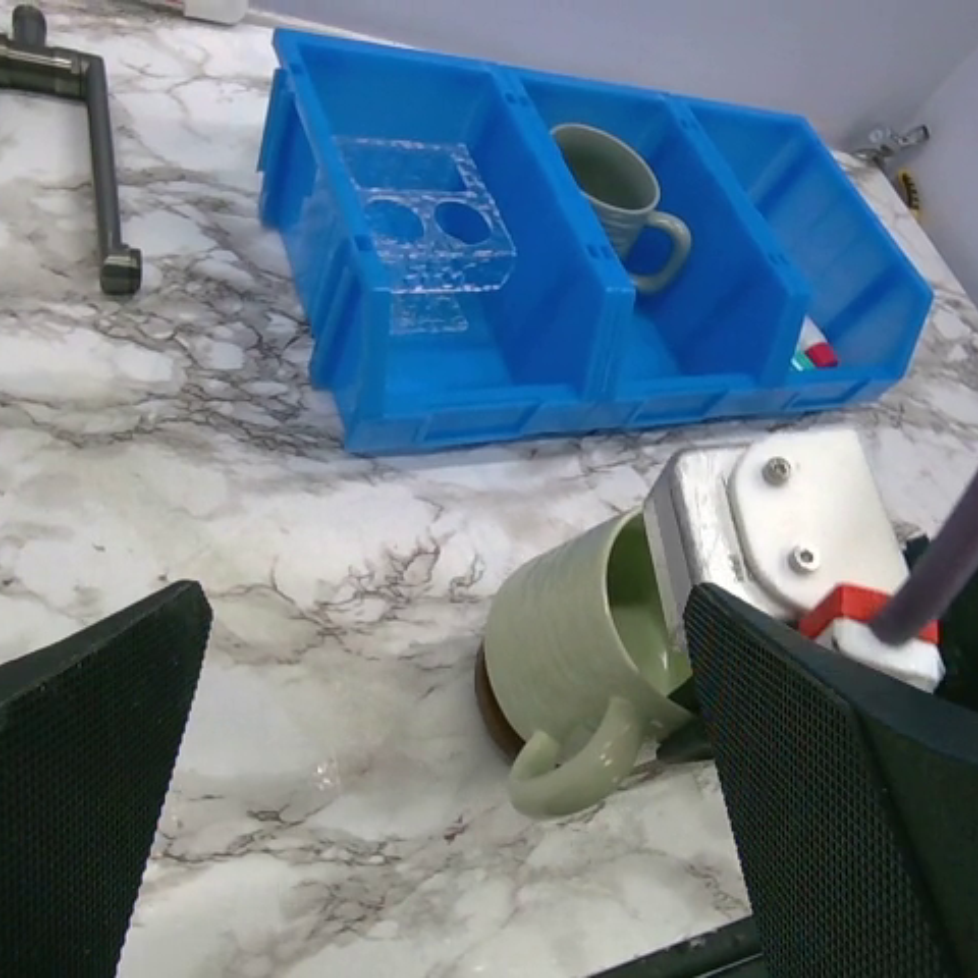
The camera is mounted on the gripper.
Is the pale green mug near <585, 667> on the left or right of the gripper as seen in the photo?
Right
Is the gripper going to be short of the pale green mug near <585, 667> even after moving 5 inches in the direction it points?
Nope
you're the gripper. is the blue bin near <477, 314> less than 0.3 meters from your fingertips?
Nope
